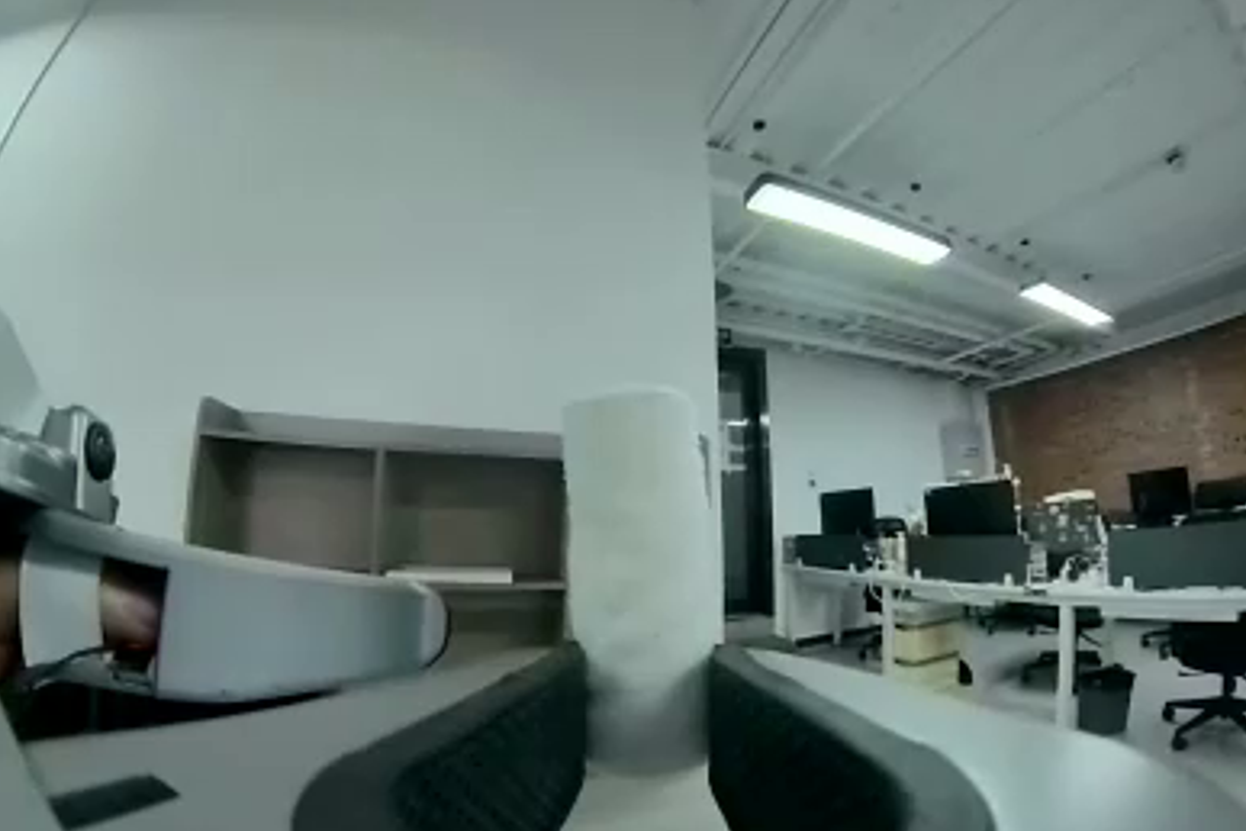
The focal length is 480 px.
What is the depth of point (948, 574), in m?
2.428
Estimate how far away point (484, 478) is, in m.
0.873
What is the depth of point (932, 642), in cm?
267.2
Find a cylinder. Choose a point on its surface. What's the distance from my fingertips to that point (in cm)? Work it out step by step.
Where the fingertips would meet: at (617, 633), depth ≈ 10.7 cm
Cylinder: at (639, 536), depth ≈ 10.2 cm
Forward = object depth - fingertip depth = 10.2 - 10.7 = -0.5 cm
Right of the fingertips ≈ 0.5 cm
Down from the fingertips ≈ -2.5 cm
Total distance = √(forward² + right² + down²) = √((-0.5)² + 0.5² + (-2.5)²) = 2.6 cm
